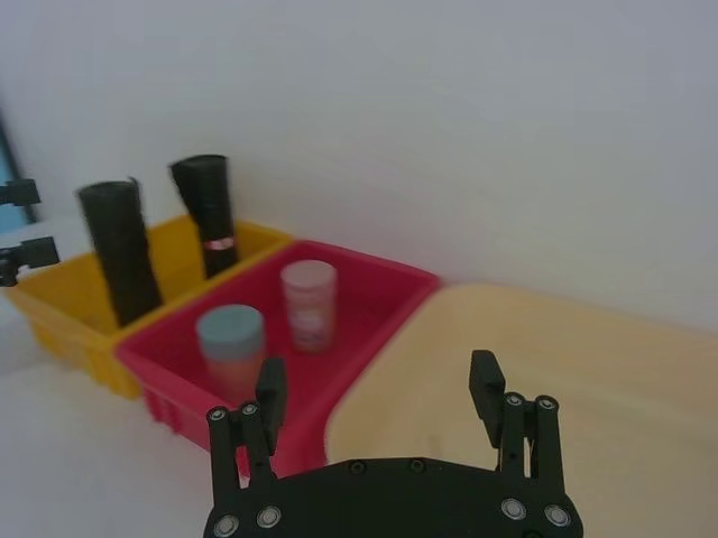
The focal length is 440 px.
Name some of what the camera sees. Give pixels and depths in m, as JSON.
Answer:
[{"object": "garbage bag", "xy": [113, 252], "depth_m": 0.389}]

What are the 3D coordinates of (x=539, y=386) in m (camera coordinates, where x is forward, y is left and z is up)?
(0.388, -0.157, -0.104)

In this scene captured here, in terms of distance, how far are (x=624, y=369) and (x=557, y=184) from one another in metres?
0.164

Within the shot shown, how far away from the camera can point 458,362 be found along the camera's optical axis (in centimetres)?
41.2

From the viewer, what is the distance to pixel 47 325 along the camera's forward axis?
36.5 cm

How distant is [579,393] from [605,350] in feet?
0.146

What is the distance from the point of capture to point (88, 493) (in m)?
0.311

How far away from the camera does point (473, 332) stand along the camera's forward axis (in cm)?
41.5

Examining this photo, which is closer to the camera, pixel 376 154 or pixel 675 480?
pixel 675 480

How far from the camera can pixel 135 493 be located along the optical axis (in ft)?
1.015

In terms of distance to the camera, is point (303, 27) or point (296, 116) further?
point (296, 116)

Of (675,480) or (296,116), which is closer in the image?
(675,480)

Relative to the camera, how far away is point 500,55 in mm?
336

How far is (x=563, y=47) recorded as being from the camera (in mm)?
314

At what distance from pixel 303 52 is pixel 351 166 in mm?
117

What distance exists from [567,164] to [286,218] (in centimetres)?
30.5

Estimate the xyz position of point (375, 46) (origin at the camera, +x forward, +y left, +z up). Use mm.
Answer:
(383, -13, 195)

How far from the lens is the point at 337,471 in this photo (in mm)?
112
